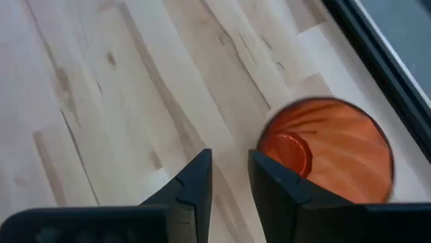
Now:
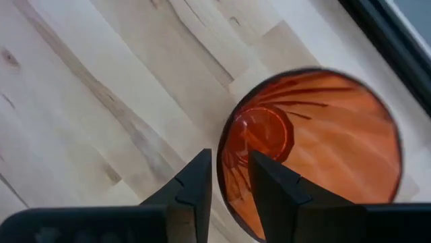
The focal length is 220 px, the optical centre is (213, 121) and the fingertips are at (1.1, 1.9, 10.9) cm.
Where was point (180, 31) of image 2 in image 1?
[239, 67]
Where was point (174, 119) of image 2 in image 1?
[215, 127]
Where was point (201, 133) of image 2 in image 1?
[235, 143]
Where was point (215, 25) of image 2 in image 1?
[264, 66]
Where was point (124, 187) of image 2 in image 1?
[163, 173]
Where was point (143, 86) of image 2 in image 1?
[198, 97]
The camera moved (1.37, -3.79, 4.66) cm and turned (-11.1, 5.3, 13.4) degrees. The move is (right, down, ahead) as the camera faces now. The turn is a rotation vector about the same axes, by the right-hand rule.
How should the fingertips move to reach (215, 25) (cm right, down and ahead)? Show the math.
Same point in image 1: (264, 66)
Lens distortion: small, but there's too little parallax to triangulate reliably
Depth ≈ 21.4 cm
Right of the camera = (x − centre x) × depth ÷ focal length = (215 − 213) × 21.4 ÷ 220 = 0.2 cm
Down from the camera = (y − centre y) × depth ÷ focal length = (25 − 121) × 21.4 ÷ 220 = -9.3 cm
From the fingertips = (right, down, depth) − fingertips = (0.2, -9.3, 21.4) − (1.1, 1.9, 10.9) = (-0.9, -11.2, 10.5) cm
Between the fingers? no
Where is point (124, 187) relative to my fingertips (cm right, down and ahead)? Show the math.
Same point in image 1: (163, 173)
Lens distortion: small
With the camera's turn undone = (163, 173) rotated by (11.1, -5.3, -13.4) degrees = (152, 143)
Shift in y = 143 − 187 = -44 px
Pixels from centre = 143 − 121 = 22 px
Depth = (focal length × move down − pixels from centre × move ahead) ÷ shift = (220 × (-3.79) − 22 × 4.66) ÷ (-44) = (-833.8 − 102.52) ÷ (-44) = -936.32 ÷ (-44) = 21.3 cm
Right of the camera ≈ -8.8 cm
Down from the camera ≈ 6.4 cm
From the fingertips = (right, down, depth) − fingertips = (-8.8, 6.4, 21.3) − (1.1, 1.9, 10.9) = (-9.9, 4.5, 10.4) cm
Between the fingers? no
